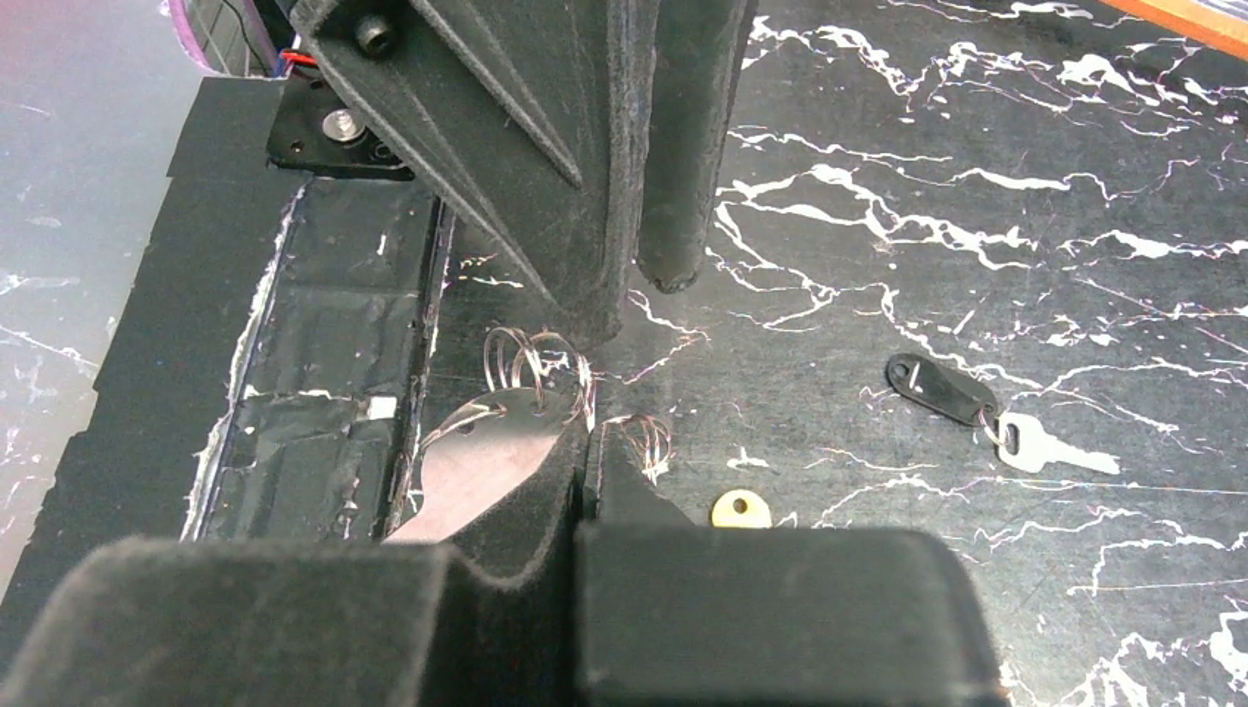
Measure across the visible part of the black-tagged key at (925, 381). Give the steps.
Actual span: about 4.9 cm
Opposite edges: (888, 364), (995, 413)
Apparent span = sqrt((995 - 888)^2 + (413 - 364)^2) = 118 px
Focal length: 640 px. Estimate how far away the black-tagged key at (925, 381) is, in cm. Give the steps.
Distance = focal length * actual span / apparent span = 640 * 4.9 / 118 = 26.6 cm
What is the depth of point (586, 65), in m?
0.110
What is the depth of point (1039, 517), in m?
0.257
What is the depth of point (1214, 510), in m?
0.264
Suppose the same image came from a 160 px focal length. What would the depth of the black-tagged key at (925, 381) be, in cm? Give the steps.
Distance = focal length * actual span / apparent span = 160 * 4.9 / 118 = 6.6 cm
